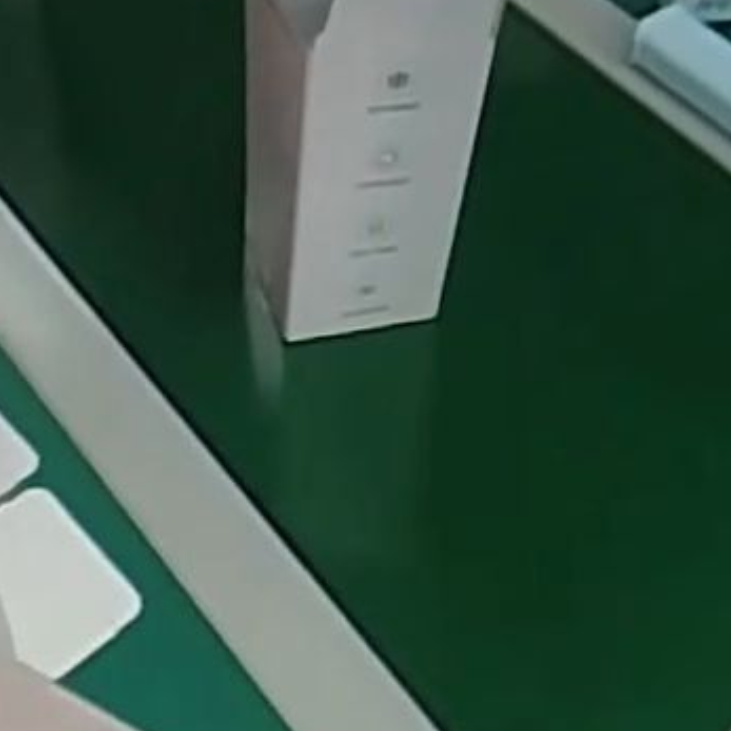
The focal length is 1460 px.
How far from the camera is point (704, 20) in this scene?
790 millimetres

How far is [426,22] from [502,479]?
0.395 metres

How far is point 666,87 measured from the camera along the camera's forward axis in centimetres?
76.7

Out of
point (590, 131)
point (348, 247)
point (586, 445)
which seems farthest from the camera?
point (586, 445)

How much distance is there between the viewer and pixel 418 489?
0.870m

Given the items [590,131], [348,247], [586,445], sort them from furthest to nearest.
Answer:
[586,445], [590,131], [348,247]

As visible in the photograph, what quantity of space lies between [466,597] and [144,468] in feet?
1.117

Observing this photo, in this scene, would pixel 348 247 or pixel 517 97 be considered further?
pixel 517 97

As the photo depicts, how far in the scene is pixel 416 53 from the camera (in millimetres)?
535

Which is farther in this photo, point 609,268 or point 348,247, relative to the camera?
point 609,268

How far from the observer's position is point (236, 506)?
0.590m

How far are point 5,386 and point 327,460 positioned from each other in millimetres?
284

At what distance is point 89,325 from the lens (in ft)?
2.067

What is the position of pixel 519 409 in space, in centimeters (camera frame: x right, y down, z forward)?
(8.7, 2.5, 84.0)

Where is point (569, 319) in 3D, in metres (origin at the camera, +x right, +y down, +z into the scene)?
(0.111, -0.026, 0.805)

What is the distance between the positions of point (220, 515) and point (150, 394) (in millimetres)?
61

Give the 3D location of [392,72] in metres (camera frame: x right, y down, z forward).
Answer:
(0.010, -0.110, 0.542)

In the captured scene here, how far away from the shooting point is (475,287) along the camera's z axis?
0.802 metres

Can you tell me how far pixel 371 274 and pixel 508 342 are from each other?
201 millimetres

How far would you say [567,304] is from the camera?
0.801 m

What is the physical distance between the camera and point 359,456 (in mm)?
864

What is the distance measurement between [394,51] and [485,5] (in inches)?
1.46

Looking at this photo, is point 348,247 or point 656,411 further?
point 656,411
